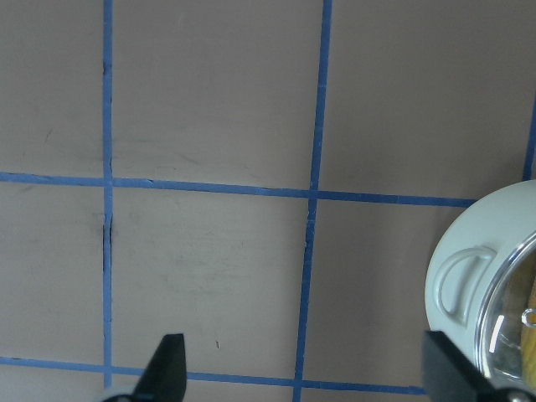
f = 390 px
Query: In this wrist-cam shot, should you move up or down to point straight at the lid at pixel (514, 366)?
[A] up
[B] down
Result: B
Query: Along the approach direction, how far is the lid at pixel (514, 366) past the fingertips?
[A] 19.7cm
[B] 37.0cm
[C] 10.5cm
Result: A
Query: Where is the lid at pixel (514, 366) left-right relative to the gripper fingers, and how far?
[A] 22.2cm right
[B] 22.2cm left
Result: A
